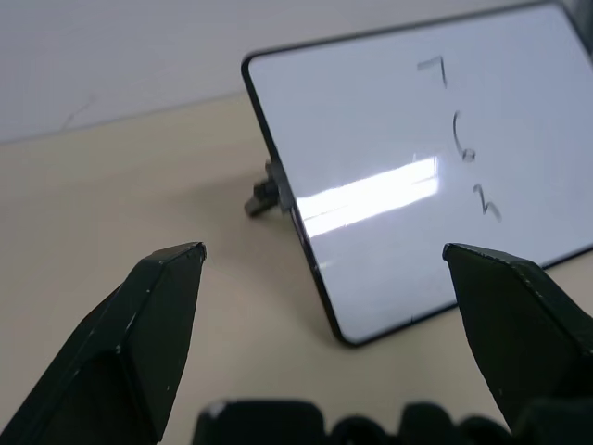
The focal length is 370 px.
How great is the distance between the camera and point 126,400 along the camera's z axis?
6.2 centimetres

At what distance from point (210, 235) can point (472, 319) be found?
0.240 m

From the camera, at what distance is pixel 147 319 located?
0.215 feet

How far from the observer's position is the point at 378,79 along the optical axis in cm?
25.1

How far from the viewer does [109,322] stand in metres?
0.062

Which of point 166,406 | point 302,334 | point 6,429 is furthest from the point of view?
point 302,334

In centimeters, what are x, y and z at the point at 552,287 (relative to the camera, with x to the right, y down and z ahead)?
(5.0, 1.2, 7.0)

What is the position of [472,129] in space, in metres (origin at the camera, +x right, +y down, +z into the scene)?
(0.127, -0.069, 0.262)

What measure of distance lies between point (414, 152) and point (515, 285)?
191 mm

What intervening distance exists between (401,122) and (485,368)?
200 mm

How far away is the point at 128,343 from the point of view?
6.0 cm

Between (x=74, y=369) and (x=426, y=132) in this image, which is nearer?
(x=74, y=369)

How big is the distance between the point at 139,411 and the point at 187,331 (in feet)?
0.084

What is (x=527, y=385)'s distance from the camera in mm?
69

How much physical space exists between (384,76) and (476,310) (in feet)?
0.679

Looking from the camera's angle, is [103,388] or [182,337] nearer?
[103,388]

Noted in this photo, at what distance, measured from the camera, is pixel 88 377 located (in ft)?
0.184

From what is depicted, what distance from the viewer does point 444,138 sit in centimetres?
25.6

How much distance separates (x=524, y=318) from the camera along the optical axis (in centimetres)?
7.0

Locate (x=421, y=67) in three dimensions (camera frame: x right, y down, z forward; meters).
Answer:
(0.089, -0.113, 0.259)

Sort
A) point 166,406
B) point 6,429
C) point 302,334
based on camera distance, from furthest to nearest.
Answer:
point 302,334
point 166,406
point 6,429
